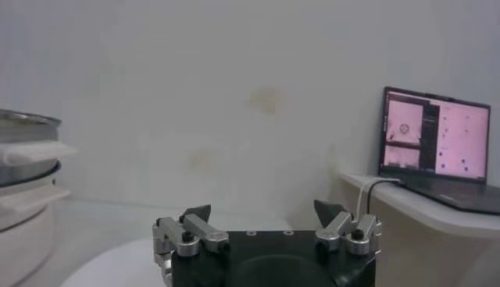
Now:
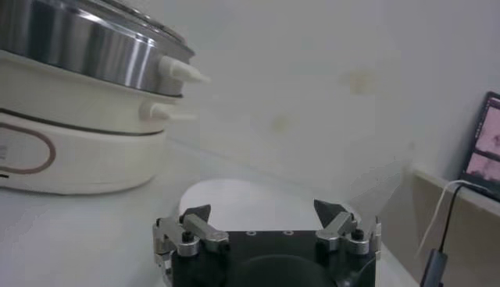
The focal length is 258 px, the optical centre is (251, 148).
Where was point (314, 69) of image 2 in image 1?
[220, 99]
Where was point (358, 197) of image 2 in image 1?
[295, 212]
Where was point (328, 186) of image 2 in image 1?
[262, 208]
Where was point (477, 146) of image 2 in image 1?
[387, 138]
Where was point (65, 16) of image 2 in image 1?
out of view
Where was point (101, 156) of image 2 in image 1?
out of view
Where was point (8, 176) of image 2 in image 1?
out of view
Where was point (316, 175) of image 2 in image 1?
[248, 201]
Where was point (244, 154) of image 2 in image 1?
[170, 197]
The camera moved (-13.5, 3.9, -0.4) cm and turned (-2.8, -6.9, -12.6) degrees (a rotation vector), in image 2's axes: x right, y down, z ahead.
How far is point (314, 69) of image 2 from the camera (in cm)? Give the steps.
Same point in image 1: (220, 99)
Lens distortion: small
Without the rotation = (220, 99) rotated by (2.8, 6.9, 12.6) degrees = (264, 84)
Shift in x = 264 - 314 = -50 px
Pixels from centre = 264 - 251 = 13 px
Depth = (focal length · move right - pixels from centre · move ahead) / shift = (258 · (-13.5) - 13 · (-0.4)) / (-50) = (-3483 - (-5.2)) / (-50) = -3477.8 / (-50) = 69.6 cm
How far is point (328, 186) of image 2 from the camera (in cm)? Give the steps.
Same point in image 1: (262, 208)
Lens distortion: small
Without the rotation = (262, 208) rotated by (2.8, 6.9, 12.6) degrees = (281, 200)
Shift in x = 281 - 328 = -47 px
Pixels from centre = 281 - 251 = 30 px
Depth = (focal length · move right - pixels from centre · move ahead) / shift = (258 · (-13.5) - 30 · (-0.4)) / (-47) = (-3483 - (-12)) / (-47) = -3471 / (-47) = 73.9 cm
